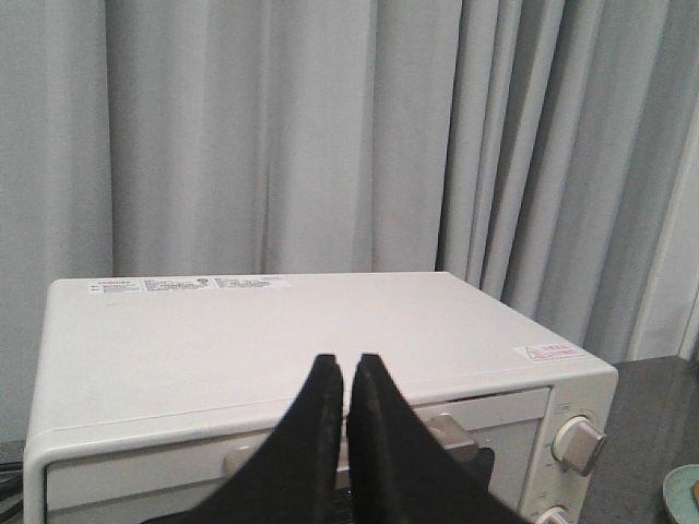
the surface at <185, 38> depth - 0.49 m.
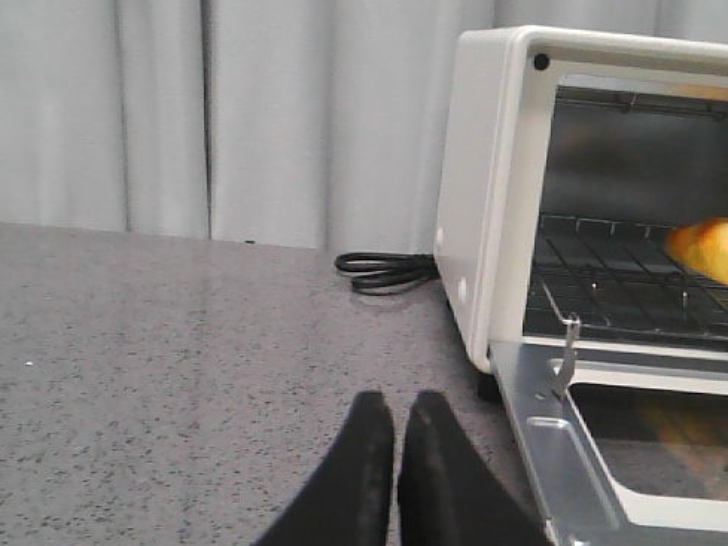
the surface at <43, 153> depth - 0.66 m.
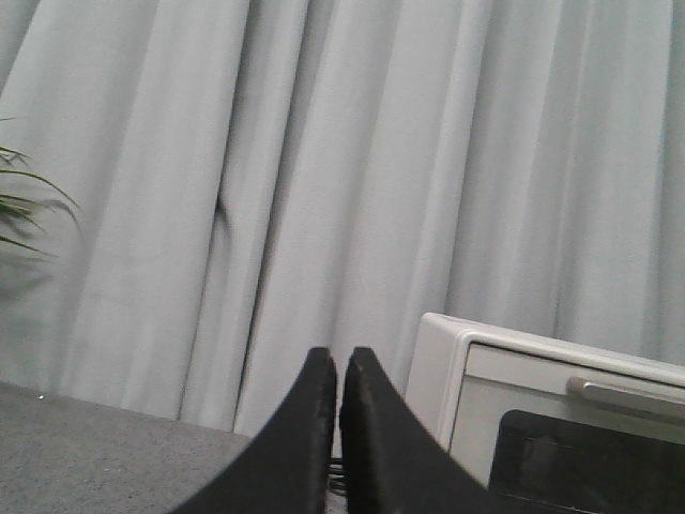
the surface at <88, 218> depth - 0.72 m.
